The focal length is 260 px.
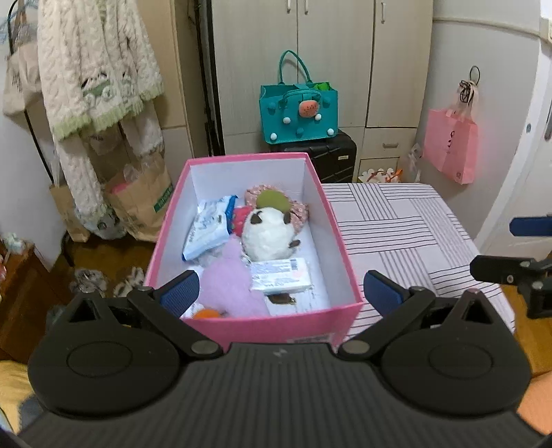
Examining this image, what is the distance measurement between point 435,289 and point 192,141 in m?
1.183

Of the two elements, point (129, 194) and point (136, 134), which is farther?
point (136, 134)

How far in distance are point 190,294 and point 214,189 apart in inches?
12.96

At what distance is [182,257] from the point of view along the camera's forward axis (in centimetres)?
33.5

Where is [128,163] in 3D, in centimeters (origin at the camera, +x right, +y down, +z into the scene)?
(-72.8, -24.5, 109.1)

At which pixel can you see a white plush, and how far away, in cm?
[266, 234], 33.2 cm

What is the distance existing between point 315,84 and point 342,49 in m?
0.209

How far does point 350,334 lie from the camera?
282 mm

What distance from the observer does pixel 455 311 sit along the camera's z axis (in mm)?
65

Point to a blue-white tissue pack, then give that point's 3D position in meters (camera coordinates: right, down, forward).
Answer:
(206, 231), at (-0.098, 0.024, 0.345)

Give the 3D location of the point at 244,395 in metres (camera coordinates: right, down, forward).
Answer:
(-0.007, 0.037, 0.042)

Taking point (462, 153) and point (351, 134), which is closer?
point (462, 153)

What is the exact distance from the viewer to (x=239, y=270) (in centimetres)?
29.4

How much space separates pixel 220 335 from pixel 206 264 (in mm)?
137

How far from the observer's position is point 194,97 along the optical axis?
111.7cm

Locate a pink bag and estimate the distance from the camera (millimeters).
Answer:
[450, 144], 885 millimeters

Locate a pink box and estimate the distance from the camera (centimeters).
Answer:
(331,221), 29.8 centimeters

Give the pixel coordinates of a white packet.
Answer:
[279,275]

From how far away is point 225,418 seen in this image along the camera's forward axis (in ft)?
0.118

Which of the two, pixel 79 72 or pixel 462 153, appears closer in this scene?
pixel 79 72

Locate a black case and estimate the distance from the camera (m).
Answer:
[328, 159], 0.979 m

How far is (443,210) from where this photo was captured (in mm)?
464

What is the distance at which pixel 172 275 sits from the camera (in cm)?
28.6
